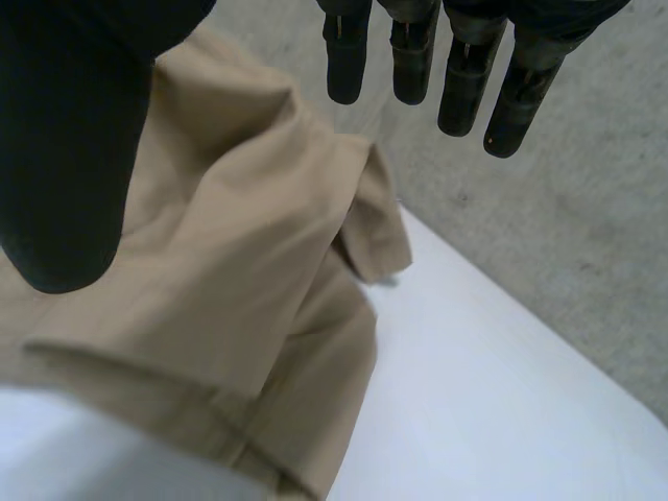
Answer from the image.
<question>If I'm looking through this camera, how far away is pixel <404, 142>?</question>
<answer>68.6 cm.</answer>
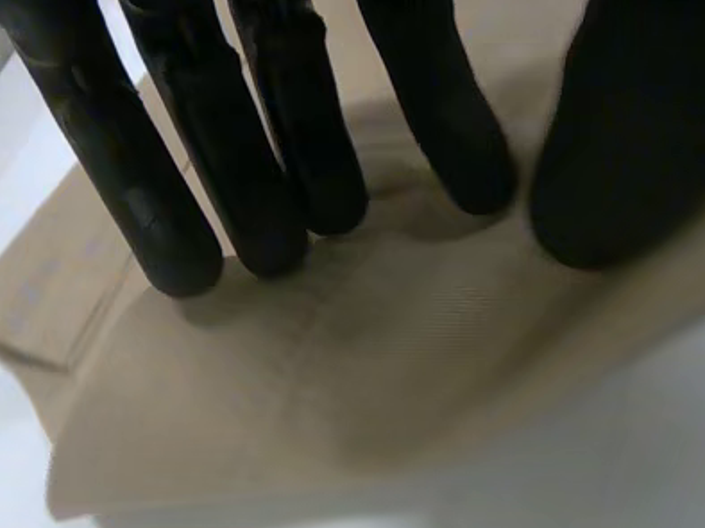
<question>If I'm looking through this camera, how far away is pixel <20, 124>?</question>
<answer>46.4 cm.</answer>
